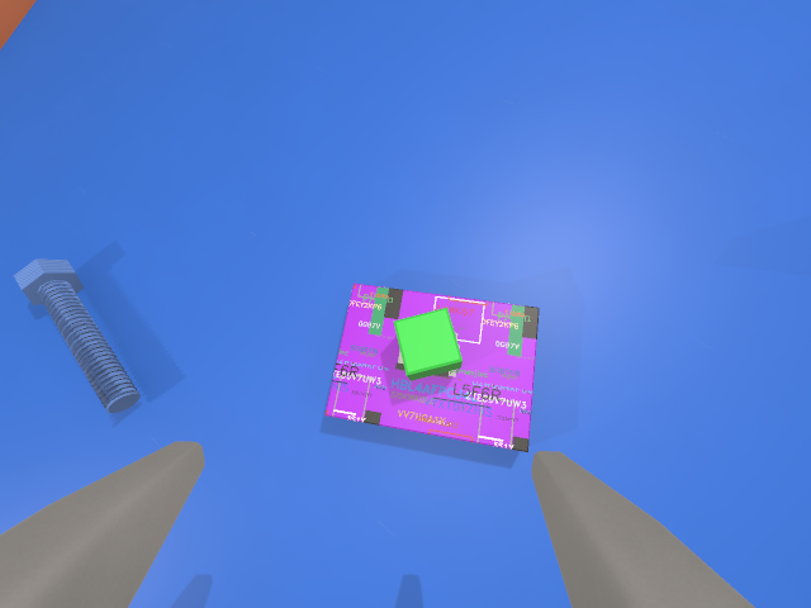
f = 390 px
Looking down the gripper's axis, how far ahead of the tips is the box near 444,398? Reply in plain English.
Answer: Ignoring sideways offset, the box near 444,398 is ahead of the fingertips along the gripper's pointing direction by 4.2 in.
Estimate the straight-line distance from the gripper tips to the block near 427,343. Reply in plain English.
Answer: The straight-line distance between the gripper tips and the block near 427,343 is 3.9 in.
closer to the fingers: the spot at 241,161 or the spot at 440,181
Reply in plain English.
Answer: In the comparison of the spot at 241,161 and the spot at 440,181, the gripper's nearest is the spot at 440,181.
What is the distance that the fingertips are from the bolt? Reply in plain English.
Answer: The straight-line distance between the gripper tips and the bolt is 10.2 in.
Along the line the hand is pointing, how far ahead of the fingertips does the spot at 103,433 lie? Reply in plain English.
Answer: The forward distance from the fingertips along the gripper's axis to the spot at 103,433 is 5.0 in.
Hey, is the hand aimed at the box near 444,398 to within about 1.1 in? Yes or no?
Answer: no
